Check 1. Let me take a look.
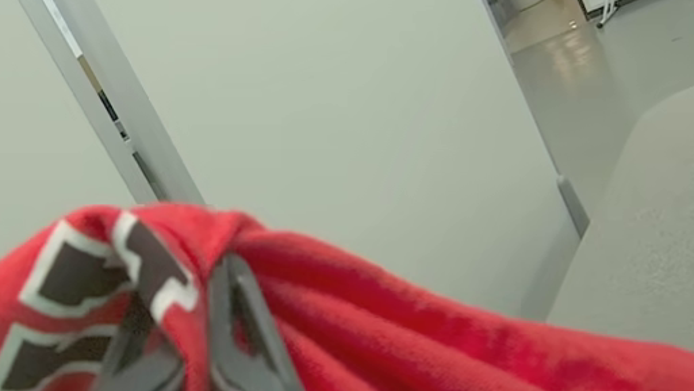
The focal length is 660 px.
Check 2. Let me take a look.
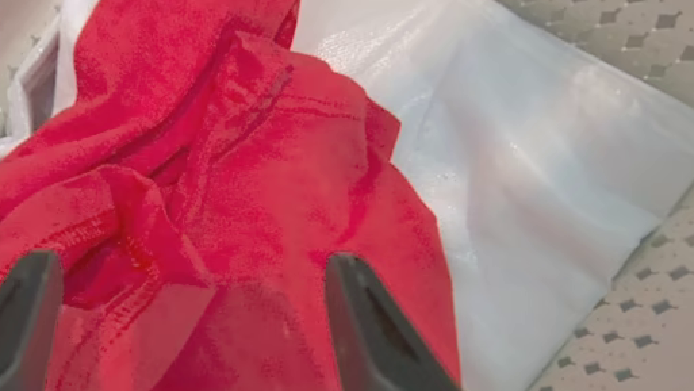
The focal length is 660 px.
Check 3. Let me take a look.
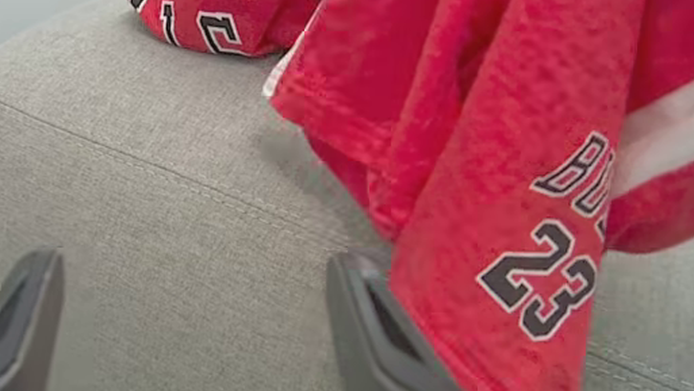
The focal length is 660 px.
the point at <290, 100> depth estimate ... 30cm.
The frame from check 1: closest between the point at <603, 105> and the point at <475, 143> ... The point at <475, 143>.
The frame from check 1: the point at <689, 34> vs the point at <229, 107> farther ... The point at <689, 34>.
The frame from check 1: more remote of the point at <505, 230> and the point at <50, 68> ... The point at <505, 230>.
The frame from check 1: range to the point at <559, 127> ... 247cm.
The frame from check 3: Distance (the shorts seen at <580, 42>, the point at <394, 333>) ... 16cm.
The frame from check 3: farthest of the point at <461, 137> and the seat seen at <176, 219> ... The seat seen at <176, 219>.
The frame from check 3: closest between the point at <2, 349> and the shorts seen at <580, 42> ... The point at <2, 349>.
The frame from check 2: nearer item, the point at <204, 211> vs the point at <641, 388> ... The point at <204, 211>.
